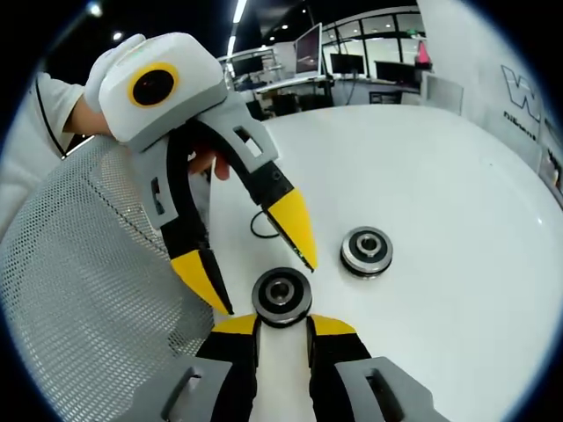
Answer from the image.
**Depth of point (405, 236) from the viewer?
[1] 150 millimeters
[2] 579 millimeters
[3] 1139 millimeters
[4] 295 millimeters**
1

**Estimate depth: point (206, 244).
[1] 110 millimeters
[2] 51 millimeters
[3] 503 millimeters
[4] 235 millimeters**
1

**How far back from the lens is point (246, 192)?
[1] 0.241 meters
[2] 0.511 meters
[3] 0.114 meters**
1

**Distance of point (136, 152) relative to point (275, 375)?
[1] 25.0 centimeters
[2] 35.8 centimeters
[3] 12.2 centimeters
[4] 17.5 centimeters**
4

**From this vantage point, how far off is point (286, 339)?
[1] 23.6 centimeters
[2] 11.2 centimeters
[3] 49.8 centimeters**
2

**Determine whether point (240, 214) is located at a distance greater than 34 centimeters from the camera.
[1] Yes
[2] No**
2

